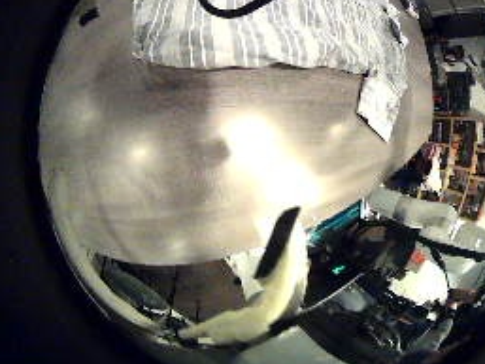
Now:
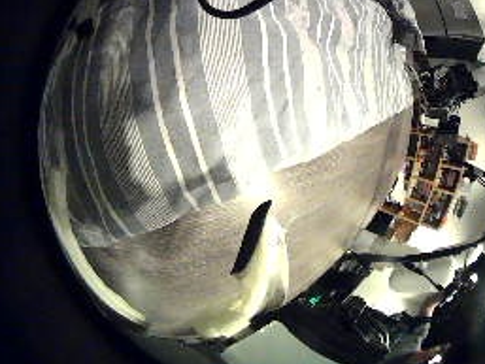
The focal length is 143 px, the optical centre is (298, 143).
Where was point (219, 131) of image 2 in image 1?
[259, 25]
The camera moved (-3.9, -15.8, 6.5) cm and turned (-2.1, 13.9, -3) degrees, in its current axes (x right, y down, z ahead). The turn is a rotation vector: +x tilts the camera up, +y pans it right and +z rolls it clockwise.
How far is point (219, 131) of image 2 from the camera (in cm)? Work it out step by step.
In image 1: (259, 25)
Lens distortion: too large to triangulate
Depth ≈ 6.3 cm
